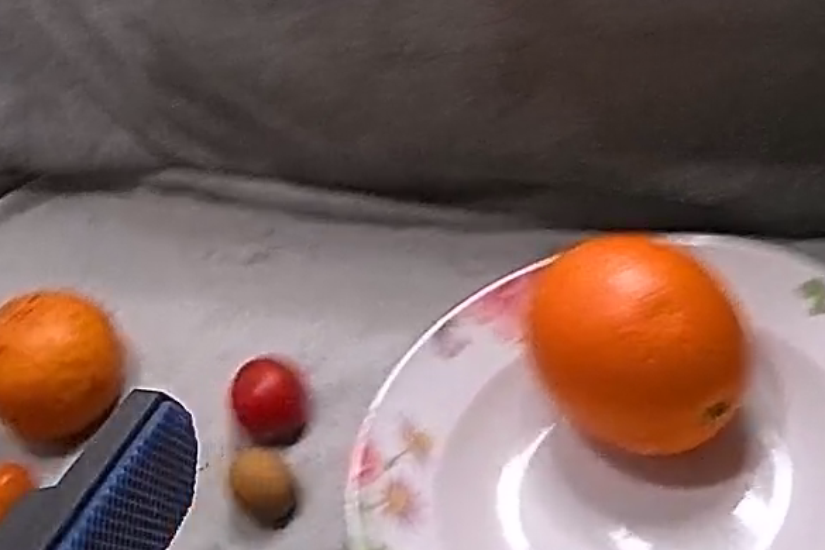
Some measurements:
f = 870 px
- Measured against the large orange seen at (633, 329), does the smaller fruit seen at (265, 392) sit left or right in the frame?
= left
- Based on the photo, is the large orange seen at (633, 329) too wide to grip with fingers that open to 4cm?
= Yes.
